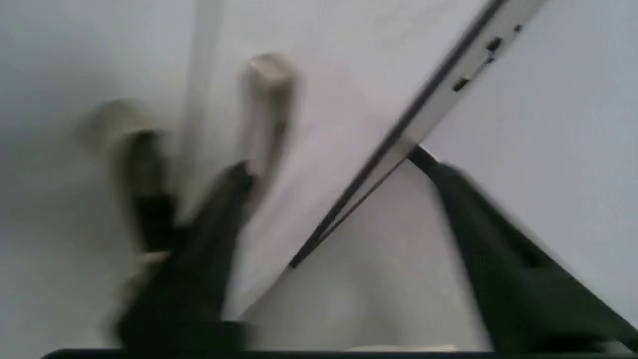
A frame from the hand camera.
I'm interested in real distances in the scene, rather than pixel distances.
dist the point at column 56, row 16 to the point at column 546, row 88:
48.4 inches.
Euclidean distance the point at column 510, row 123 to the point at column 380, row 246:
24.1 inches.
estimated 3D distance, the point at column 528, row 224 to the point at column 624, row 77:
21.1 inches.
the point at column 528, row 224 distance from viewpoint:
45.9 inches.
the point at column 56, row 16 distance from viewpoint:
3.0 inches.
